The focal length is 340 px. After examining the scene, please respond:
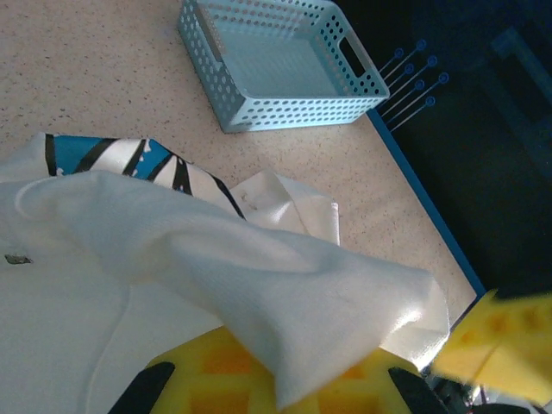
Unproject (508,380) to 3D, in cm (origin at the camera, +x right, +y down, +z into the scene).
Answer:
(10.2, 7.7, 14.6)

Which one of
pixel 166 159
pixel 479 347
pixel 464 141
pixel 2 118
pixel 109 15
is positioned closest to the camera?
pixel 479 347

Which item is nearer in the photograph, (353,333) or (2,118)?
(353,333)

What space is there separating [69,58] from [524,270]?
28.92 inches

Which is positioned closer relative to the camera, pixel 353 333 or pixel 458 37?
pixel 353 333

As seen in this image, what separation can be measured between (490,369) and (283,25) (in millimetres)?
586

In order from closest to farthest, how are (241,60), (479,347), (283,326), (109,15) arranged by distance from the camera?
(283,326)
(479,347)
(109,15)
(241,60)

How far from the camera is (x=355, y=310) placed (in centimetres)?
7.6

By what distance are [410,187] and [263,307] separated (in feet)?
1.965

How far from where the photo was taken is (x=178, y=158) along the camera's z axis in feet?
0.841

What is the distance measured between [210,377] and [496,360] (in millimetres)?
136

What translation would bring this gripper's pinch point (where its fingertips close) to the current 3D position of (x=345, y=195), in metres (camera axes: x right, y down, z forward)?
(0.105, -0.051, 0.422)

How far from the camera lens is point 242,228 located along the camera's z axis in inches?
3.84

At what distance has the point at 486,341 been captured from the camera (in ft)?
0.458

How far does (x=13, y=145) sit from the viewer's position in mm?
311

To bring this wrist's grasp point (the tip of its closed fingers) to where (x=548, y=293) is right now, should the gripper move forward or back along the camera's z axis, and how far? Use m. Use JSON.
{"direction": "forward", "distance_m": 0.047}

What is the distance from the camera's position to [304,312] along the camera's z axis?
0.074m

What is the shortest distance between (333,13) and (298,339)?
25.32 inches

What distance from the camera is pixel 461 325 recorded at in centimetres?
15.0

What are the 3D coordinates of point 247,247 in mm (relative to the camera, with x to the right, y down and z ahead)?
(-8, 11, 93)

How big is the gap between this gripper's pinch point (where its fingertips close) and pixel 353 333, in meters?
0.027

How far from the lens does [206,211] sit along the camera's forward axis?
0.104 meters

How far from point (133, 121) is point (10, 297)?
216 millimetres

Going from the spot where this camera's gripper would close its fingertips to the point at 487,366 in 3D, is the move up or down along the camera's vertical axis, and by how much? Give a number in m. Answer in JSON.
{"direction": "down", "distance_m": 0.035}

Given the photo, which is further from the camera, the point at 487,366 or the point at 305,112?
the point at 305,112

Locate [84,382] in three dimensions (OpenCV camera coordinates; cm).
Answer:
(-14.6, 13.4, 25.3)

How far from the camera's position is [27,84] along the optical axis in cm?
34.1
